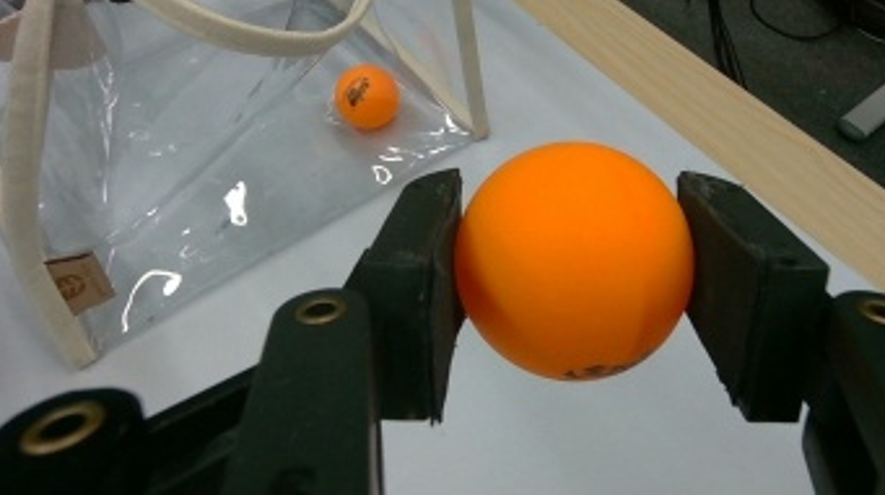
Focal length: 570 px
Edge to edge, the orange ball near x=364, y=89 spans 0.037 m.
